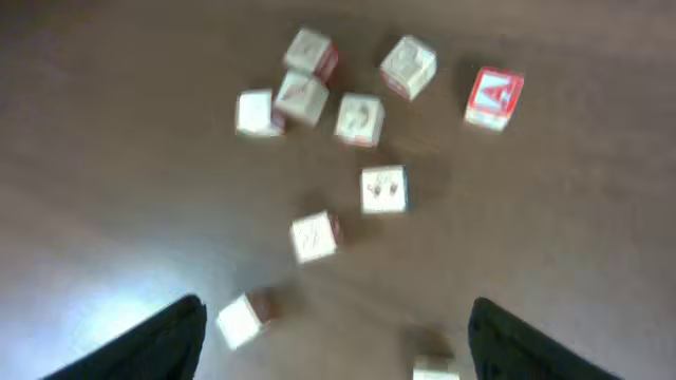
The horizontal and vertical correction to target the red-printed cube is 11.3 centimeters right and 2.9 centimeters up.
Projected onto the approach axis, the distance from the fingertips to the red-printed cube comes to 17.8 centimeters.
